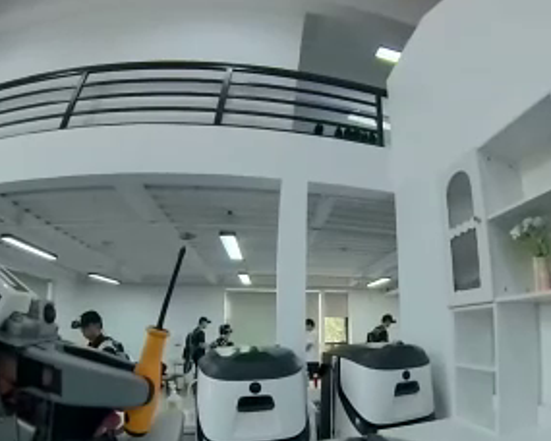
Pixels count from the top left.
### Farther one, the spot at (548,281) or the spot at (391,262)? Answer in a sentence.
Of the spot at (548,281) and the spot at (391,262), the one with the larger depth is the spot at (391,262).

### From the spot at (360,182), how far is the spot at (140,271) (meters)? Answer in a sentence.
The direct distance between the spot at (360,182) and the spot at (140,271) works out to 5.00 m.

### Give the pixel coordinates of a screwdriver. It may not be in the frame, in which case answer 'N/A'.
(155,358)

